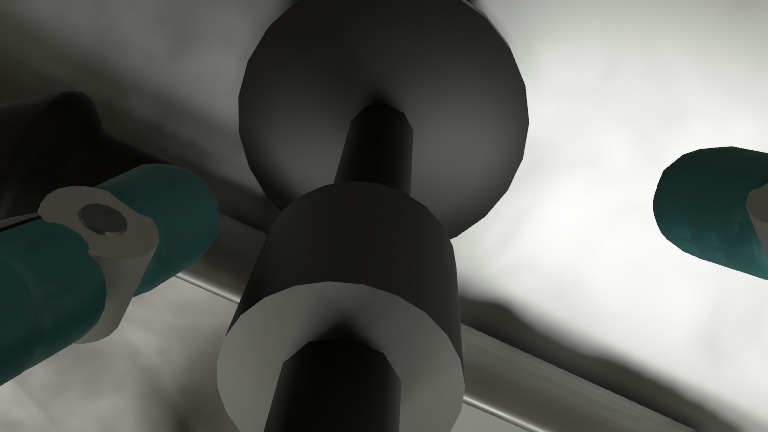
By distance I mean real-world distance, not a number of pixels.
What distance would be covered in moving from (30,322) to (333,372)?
4.7 centimetres

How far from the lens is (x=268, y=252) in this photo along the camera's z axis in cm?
13.9

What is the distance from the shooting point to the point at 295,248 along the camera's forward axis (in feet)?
0.43

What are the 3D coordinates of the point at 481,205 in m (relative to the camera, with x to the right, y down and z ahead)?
(0.035, -0.004, 0.255)

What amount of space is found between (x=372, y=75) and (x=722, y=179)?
0.14 m

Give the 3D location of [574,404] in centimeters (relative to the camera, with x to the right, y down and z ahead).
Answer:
(7.3, 7.3, 27.6)

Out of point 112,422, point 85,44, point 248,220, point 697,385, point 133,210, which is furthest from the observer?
point 112,422

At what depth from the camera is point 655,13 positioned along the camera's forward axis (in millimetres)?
232

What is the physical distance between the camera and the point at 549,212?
0.27 meters

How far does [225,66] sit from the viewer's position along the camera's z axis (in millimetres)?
247

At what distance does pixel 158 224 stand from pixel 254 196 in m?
0.16

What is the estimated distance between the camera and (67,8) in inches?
9.50

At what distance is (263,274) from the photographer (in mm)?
130

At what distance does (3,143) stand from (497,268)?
194 mm

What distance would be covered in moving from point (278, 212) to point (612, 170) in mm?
124

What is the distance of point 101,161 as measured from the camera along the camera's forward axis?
128mm

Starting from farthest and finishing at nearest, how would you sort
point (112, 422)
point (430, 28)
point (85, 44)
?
point (112, 422)
point (85, 44)
point (430, 28)

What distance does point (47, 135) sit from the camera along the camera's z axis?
12.2 cm

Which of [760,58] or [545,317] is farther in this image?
[545,317]

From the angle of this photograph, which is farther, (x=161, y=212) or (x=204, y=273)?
(x=204, y=273)

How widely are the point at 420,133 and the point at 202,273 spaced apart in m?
0.09

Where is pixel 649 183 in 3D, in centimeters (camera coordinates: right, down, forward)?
(9.6, -1.2, 25.9)

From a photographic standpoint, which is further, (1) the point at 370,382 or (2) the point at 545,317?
(2) the point at 545,317
